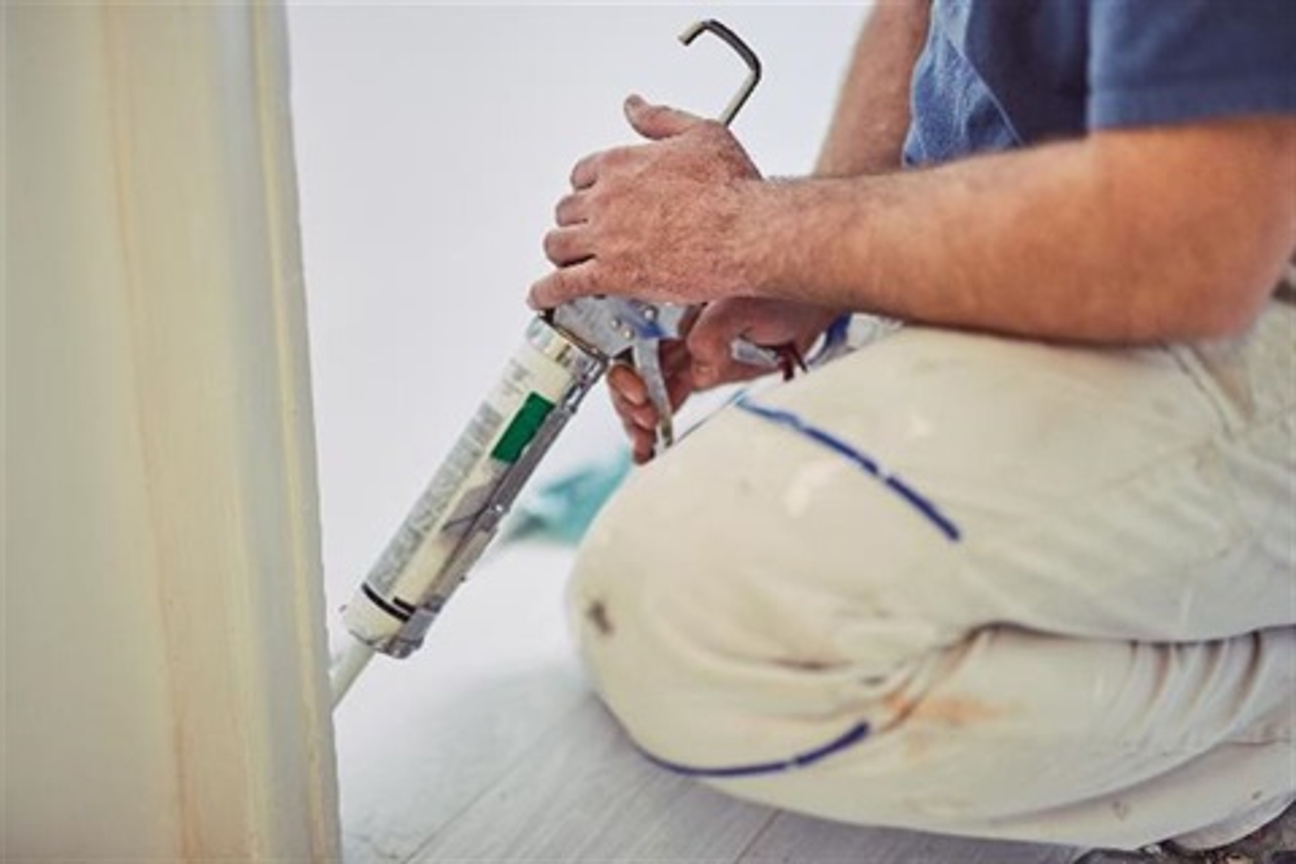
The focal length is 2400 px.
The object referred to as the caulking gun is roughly 0.4 m long.
